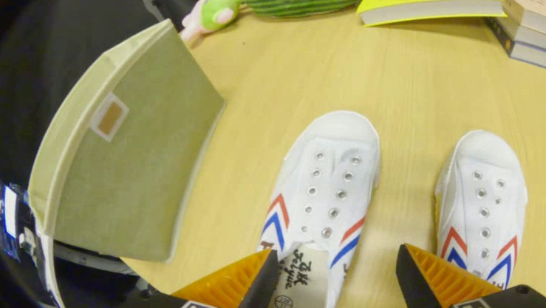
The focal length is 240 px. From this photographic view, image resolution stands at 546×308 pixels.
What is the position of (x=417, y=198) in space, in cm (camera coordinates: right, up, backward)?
(12.7, -4.6, -18.1)

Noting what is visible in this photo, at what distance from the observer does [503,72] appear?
8.20 inches

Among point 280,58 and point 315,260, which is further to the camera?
point 280,58

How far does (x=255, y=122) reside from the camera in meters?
0.307

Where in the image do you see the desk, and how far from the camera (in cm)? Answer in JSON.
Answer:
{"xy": [417, 86], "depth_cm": 24.8}

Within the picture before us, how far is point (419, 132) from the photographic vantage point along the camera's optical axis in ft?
0.704

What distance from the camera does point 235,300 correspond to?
0.290ft

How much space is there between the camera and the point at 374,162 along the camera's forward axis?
18.6 centimetres

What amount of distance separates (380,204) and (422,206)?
0.131 ft

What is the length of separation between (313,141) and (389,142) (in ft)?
0.267

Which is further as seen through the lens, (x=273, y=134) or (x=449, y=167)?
(x=273, y=134)

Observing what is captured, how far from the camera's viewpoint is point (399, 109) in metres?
0.240

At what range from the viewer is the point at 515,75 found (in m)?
0.197

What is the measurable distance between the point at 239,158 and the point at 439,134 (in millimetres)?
230

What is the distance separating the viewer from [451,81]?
0.235m

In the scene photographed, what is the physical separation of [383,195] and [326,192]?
61 mm

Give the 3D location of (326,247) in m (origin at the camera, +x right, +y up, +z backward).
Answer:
(0.035, -0.077, -0.156)
